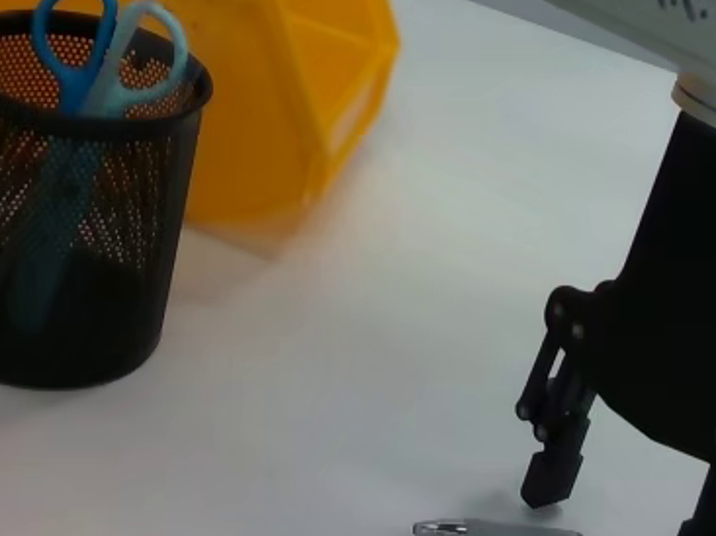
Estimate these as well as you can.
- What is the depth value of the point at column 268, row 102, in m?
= 0.478
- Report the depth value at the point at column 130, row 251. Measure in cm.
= 39.7
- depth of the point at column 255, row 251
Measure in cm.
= 51.8
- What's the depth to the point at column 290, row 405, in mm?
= 433
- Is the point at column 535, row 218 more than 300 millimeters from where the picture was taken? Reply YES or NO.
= YES
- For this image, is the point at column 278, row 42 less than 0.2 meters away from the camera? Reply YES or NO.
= NO
